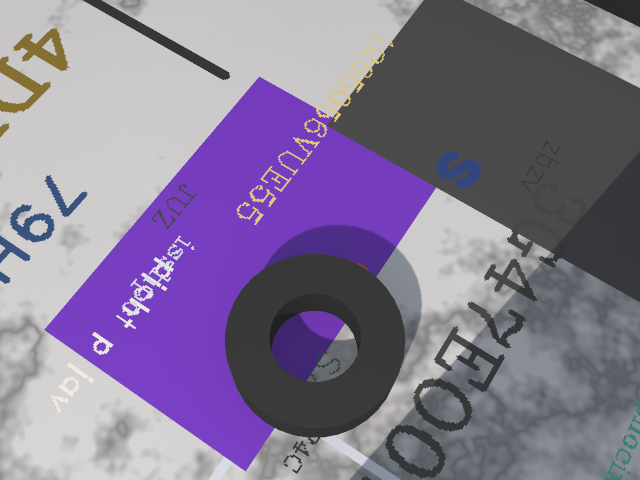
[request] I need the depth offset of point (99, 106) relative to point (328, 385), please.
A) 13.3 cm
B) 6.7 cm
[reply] B) 6.7 cm
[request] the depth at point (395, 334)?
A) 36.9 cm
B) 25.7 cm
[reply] B) 25.7 cm
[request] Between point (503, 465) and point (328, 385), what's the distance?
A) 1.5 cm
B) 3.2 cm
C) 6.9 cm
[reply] C) 6.9 cm
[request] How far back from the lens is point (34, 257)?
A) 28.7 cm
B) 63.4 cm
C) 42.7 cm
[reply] A) 28.7 cm
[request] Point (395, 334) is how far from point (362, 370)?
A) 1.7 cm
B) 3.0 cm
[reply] A) 1.7 cm
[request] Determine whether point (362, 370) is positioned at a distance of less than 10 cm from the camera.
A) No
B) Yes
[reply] A) No
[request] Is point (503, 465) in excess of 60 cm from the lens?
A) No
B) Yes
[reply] A) No
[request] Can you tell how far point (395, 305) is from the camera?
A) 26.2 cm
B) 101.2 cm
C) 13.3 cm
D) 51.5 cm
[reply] A) 26.2 cm
